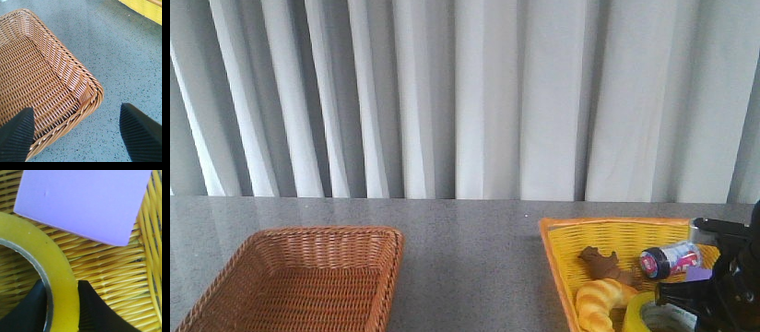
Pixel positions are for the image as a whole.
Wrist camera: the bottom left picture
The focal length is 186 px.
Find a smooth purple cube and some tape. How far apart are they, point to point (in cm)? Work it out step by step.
Smooth purple cube: pixel (84, 197), depth ≈ 9.2 cm
Tape: pixel (37, 256), depth ≈ 9.8 cm
Gap across the image ≈ 3.8 cm
Depth gap = 9.8 - 9.2 = 0.6 cm
Straight-line distance = √(gap across the image² + depth gap²) = √(3.8² + 0.6²) = 3.8 cm
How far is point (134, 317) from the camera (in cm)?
14.8
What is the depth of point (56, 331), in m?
0.10
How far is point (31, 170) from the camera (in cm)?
9.6
